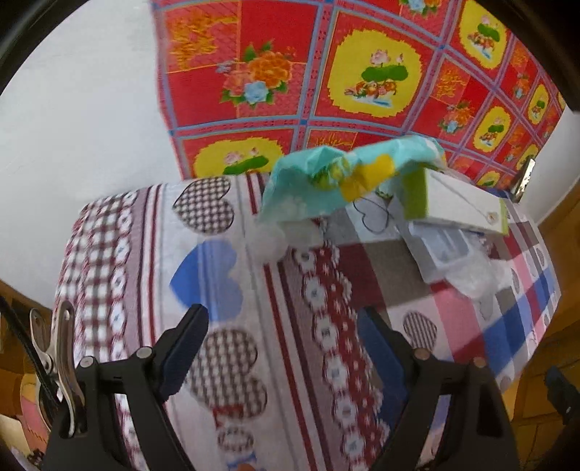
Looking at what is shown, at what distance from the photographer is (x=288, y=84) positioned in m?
0.17

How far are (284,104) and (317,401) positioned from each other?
11.26 inches

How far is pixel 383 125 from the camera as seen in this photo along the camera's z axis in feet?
0.77

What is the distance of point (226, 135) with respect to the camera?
21.8cm

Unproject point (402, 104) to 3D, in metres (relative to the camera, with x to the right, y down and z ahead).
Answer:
(0.151, -0.178, 0.202)

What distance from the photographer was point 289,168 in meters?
0.15

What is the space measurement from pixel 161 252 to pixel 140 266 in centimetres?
2.9

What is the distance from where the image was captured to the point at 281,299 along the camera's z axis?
7.96 inches

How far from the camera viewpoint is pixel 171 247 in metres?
0.22

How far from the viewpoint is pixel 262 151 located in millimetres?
252

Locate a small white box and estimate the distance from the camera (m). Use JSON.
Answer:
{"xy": [438, 257], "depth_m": 0.203}

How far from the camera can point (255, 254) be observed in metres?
0.22

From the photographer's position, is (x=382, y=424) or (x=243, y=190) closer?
(x=382, y=424)

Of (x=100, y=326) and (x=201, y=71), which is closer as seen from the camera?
(x=201, y=71)

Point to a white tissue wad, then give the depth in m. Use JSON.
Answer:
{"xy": [268, 239], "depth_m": 0.232}

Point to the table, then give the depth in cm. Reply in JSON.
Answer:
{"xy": [224, 290], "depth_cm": 20.2}

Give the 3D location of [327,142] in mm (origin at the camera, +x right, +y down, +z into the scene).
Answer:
(60, -134, 255)

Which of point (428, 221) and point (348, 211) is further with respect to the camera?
point (348, 211)

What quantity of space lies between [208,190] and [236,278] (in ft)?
0.38

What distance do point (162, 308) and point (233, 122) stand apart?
0.20m
